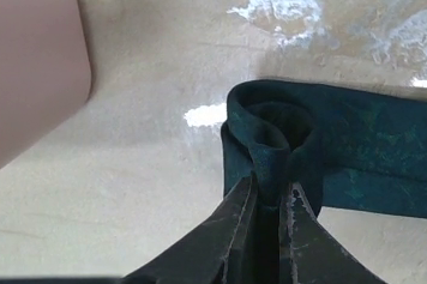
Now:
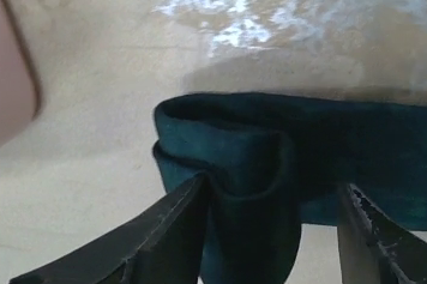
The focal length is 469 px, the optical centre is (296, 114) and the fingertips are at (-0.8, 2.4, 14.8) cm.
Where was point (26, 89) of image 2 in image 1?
[87, 74]
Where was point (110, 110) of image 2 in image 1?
[166, 101]
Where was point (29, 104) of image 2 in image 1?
[87, 89]
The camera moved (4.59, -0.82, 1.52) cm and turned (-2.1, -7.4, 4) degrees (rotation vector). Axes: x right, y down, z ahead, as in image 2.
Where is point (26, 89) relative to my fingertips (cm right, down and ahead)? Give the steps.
Match in image 1: (87, 74)
Lens distortion: small
With the camera's turn undone = (87, 74) rotated by (2.1, 7.4, -4) degrees = (153, 71)
Shift in x = 153 − 26 = 127 px
Pixels from centre = 153 − 296 = -143 px
Depth = (focal length × move right − pixels from centre × move ahead) ÷ shift = (469 × 4.59 − (-143) × 1.52) ÷ 127 = (2152.71 − (-217.36)) ÷ 127 = 2370.07 ÷ 127 = 18.7 cm
Right of the camera = (x − centre x) × depth ÷ focal length = (26 − 296) × 18.7 ÷ 469 = -10.8 cm
Down from the camera = (y − centre y) × depth ÷ focal length = (89 − 114) × 18.7 ÷ 469 = -1.0 cm
From the fingertips = (right, down, depth) − fingertips = (-10.8, -1.0, 18.7) − (-0.8, 2.4, 14.8) = (-10.0, -3.4, 3.9) cm
Between the fingers? no
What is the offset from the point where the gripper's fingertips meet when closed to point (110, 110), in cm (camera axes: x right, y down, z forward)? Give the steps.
Match in image 1: (166, 101)
Lens distortion: small
With the camera's turn undone = (166, 101) rotated by (2.1, 7.4, -4) degrees = (228, 91)
Shift in x = 228 − 110 = 118 px
Pixels from centre = 228 − 296 = -68 px
Depth = (focal length × move right − pixels from centre × move ahead) ÷ shift = (469 × 4.59 − (-68) × 1.52) ÷ 118 = (2152.71 − (-103.36)) ÷ 118 = 2256.07 ÷ 118 = 19.1 cm
Right of the camera = (x − centre x) × depth ÷ focal length = (110 − 296) × 19.1 ÷ 469 = -7.6 cm
Down from the camera = (y − centre y) × depth ÷ focal length = (110 − 114) × 19.1 ÷ 469 = -0.2 cm
From the fingertips = (right, down, depth) − fingertips = (-7.6, -0.2, 19.1) − (-0.8, 2.4, 14.8) = (-6.8, -2.6, 4.3) cm
Between the fingers? no
